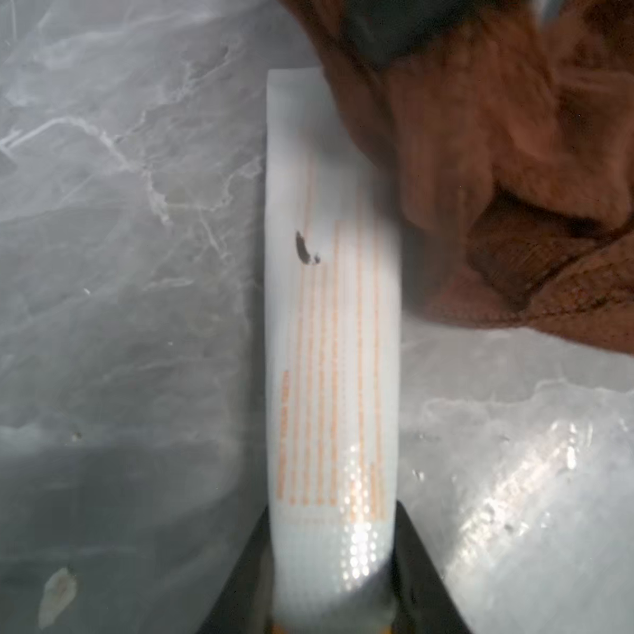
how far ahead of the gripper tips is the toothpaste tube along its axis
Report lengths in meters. roughly 0.012 meters
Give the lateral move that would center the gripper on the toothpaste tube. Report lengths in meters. left by 0.003 meters
